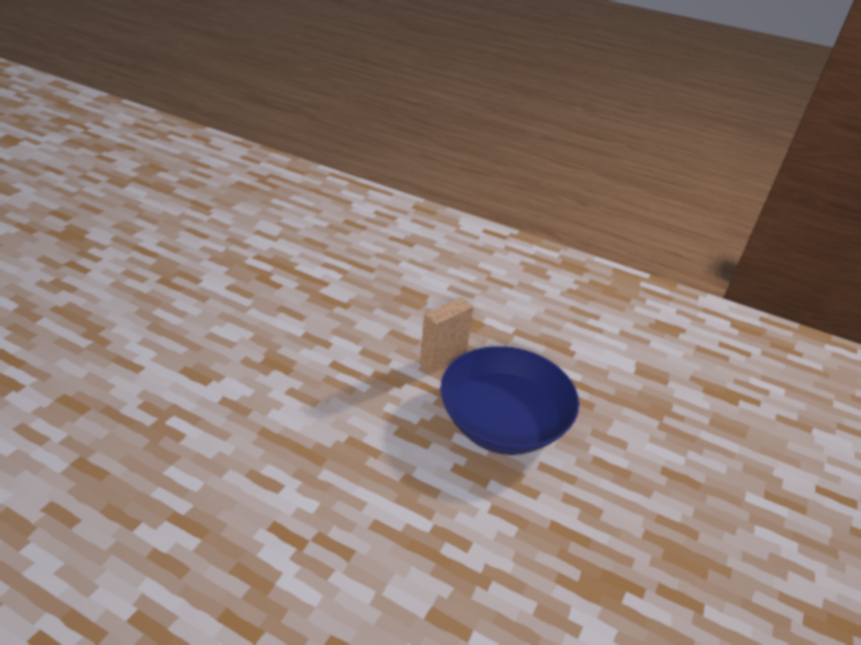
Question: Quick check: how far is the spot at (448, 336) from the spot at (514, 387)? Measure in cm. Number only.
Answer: 6.5

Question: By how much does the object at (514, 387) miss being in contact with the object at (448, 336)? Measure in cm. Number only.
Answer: 1.6

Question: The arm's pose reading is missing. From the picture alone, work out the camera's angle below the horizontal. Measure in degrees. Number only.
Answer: 40

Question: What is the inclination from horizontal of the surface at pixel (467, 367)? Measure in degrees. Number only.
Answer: 63

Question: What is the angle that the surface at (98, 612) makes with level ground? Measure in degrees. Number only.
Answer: 0

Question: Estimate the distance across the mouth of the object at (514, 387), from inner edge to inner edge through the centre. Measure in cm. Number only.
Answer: 9.9

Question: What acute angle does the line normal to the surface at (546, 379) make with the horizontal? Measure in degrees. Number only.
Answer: 29

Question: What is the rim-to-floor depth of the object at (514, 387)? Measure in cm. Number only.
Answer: 1.9

